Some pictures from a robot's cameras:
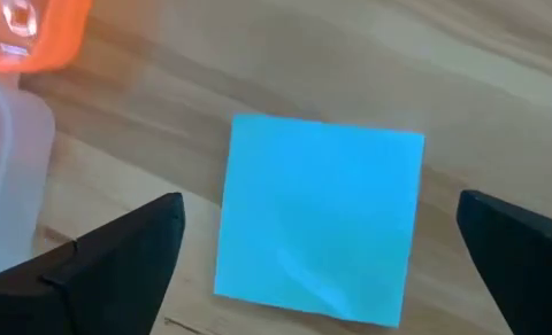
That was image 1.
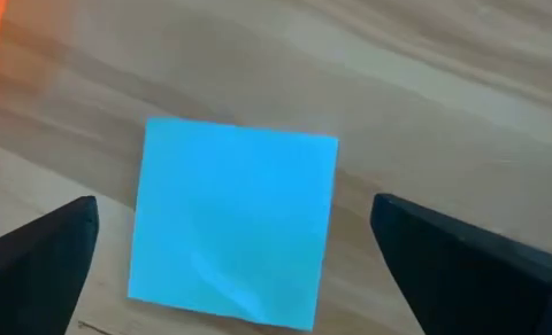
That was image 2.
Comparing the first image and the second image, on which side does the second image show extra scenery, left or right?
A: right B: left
A
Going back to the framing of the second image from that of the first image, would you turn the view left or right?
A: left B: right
B
